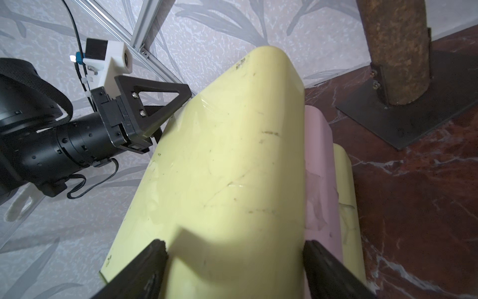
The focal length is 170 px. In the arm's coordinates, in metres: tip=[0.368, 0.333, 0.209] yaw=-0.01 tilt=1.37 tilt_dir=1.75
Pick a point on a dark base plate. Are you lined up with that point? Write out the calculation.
Dark base plate: pixel (399, 123)
Going straight down, the gripper lands at: (234, 246)
Error right in the picture ~ 0.151 m
Error up in the picture ~ 0.174 m
Picture right, in the arm's axes = (cos(yaw), sin(yaw)) = (cos(-0.01), sin(-0.01)) = (1.000, -0.010)
Picture up, in the arm's axes = (-sin(yaw), cos(yaw)) = (0.010, 1.000)
Move = error right * picture right + error up * picture up = 0.151 * (1.000, -0.010) + 0.174 * (0.010, 1.000) = (0.153, 0.172) m
Goal = tip + move = (0.368, 0.333) + (0.153, 0.172) = (0.521, 0.505) m
Length of the move = sqrt(0.153**2 + 0.172**2) = 0.230 m
Lined up (within 0.02 m)? 0.230 >= 0.02, so no
